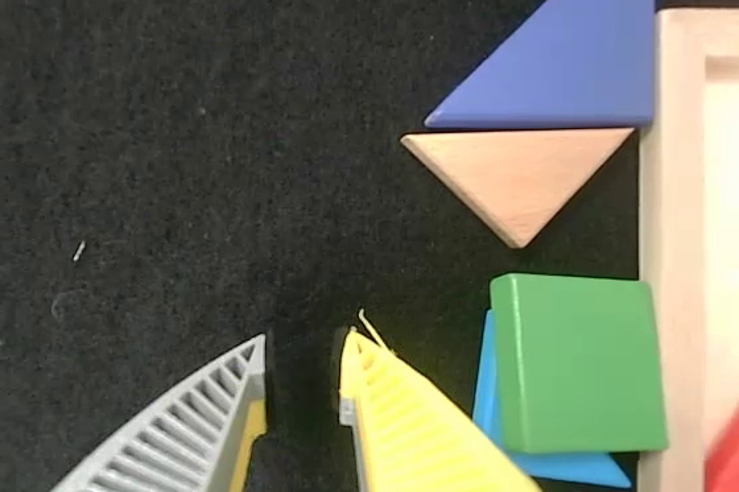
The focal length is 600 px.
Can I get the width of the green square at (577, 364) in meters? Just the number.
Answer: 0.034
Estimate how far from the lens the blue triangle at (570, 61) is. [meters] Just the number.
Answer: 0.128
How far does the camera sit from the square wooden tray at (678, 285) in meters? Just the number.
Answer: 0.128
